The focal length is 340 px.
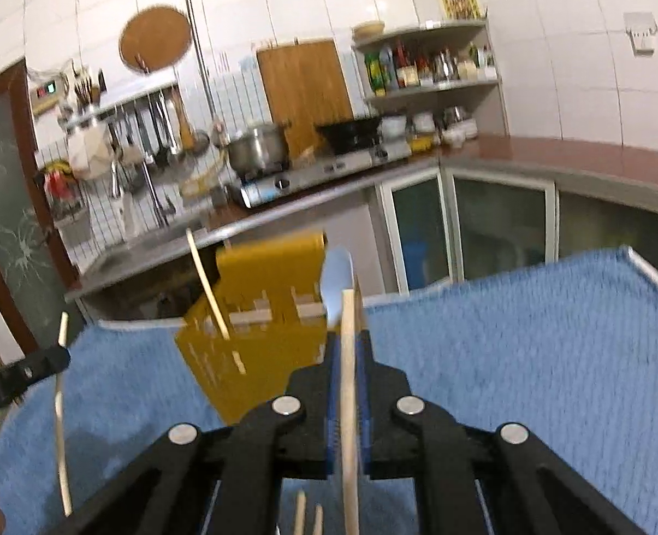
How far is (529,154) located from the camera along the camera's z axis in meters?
1.030

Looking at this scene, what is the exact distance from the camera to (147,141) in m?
1.291

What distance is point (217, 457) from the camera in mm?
64

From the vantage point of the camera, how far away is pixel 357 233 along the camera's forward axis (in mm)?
1329

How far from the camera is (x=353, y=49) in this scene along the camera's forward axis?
1.567m

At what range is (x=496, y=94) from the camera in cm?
143.8

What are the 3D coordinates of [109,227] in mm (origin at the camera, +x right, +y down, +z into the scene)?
(-1066, -182, 1371)

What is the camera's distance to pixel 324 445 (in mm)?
67

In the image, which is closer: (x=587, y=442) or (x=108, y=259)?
(x=587, y=442)

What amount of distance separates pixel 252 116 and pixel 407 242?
952 mm

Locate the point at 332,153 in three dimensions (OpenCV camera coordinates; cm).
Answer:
(1.4, -49.1, 140.1)

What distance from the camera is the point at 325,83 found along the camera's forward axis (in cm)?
155.3

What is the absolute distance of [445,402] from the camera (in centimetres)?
28.6

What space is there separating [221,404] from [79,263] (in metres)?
1.578

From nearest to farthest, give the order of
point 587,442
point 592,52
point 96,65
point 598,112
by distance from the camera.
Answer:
point 587,442 → point 592,52 → point 598,112 → point 96,65

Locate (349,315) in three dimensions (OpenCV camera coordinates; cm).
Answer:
(0.8, 1.9, 13.3)

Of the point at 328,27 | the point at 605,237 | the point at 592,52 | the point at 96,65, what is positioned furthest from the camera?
the point at 328,27

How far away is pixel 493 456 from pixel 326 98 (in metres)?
1.775

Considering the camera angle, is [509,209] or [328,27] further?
[328,27]

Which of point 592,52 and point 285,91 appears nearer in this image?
point 592,52

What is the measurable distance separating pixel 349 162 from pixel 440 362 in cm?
102.0

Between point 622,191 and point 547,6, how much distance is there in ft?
3.294

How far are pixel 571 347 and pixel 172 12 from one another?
1.850 meters
